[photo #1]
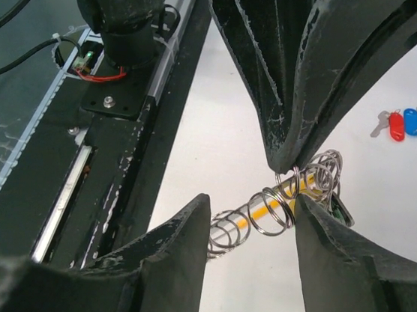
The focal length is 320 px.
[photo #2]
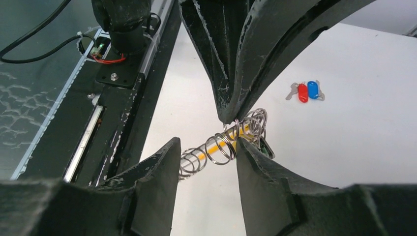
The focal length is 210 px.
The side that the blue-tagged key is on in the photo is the right.
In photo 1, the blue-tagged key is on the right.
